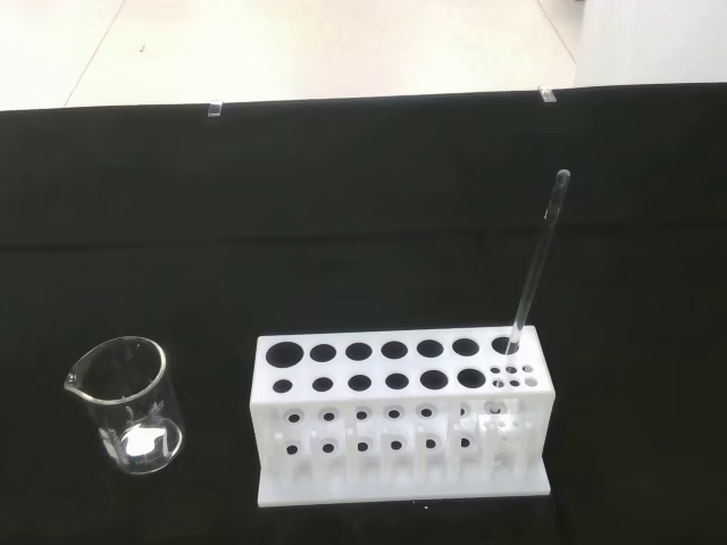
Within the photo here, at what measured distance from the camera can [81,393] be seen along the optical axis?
516 mm

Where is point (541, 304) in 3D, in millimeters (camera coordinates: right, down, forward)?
(179, 33, 712)

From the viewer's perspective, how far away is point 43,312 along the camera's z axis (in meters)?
0.718

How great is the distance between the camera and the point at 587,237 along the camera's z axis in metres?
0.795

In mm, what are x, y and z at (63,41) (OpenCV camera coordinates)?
(-1297, -993, 2993)

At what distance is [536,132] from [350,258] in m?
0.372

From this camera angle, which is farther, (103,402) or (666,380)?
(666,380)

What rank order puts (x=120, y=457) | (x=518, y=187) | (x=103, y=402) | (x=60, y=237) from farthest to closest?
1. (x=518, y=187)
2. (x=60, y=237)
3. (x=120, y=457)
4. (x=103, y=402)

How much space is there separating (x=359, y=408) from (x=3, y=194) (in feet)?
2.000

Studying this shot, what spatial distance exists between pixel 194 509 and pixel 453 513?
0.663ft

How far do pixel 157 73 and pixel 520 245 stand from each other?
2343 mm

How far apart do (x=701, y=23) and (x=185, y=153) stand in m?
0.913

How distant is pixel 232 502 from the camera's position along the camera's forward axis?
55.1 cm

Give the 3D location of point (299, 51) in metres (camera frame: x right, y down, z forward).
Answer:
(-0.281, -0.927, 2.910)

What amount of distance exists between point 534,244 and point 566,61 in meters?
2.273

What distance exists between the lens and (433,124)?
0.998 meters

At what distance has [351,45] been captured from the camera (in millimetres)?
2955

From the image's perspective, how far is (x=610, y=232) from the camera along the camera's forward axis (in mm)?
801

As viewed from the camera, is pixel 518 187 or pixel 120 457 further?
pixel 518 187

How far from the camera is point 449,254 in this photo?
0.776 meters

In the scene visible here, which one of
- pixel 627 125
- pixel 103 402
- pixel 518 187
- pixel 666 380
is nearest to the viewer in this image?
pixel 103 402

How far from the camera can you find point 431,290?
2.399ft

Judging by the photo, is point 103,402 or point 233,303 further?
point 233,303
